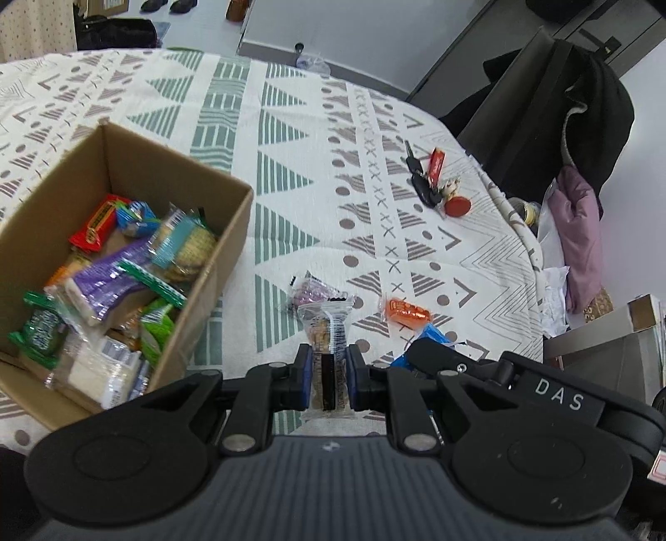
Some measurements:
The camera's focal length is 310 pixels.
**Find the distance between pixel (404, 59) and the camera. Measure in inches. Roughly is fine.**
48

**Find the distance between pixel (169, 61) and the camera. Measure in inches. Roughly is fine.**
14

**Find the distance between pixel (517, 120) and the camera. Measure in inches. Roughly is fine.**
20

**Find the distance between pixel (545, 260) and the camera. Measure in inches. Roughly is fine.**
19

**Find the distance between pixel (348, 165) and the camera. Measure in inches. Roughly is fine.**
16

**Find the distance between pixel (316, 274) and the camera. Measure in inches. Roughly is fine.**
12

